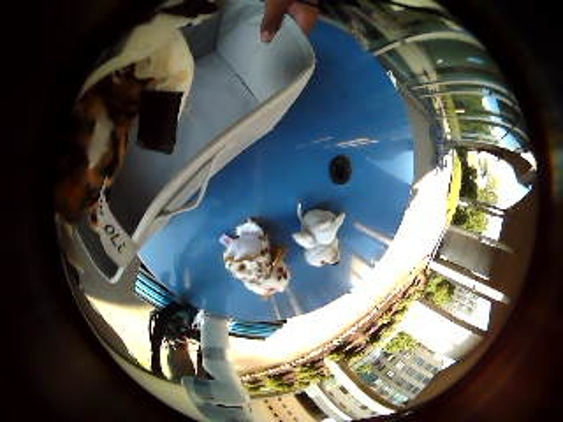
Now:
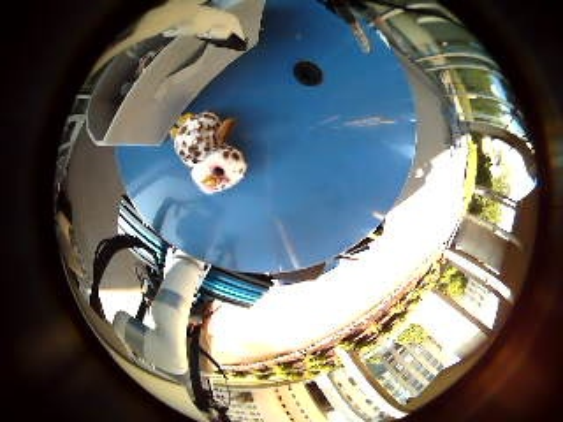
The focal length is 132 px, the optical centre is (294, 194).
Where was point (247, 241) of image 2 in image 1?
[275, 305]
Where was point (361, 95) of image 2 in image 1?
[375, 180]
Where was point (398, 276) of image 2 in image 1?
[383, 289]
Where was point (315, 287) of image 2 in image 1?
hidden
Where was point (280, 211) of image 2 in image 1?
[303, 284]
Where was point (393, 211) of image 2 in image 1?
hidden
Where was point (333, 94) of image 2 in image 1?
[355, 186]
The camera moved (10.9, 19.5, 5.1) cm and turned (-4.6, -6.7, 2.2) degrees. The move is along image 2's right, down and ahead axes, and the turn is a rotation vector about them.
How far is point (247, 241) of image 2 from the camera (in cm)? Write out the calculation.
In image 1: (275, 305)
Lens distortion: too large to triangulate
Depth: about 30.3 cm
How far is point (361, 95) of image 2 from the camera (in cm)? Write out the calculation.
In image 1: (375, 180)
Lens distortion: too large to triangulate
Depth: about 29.2 cm
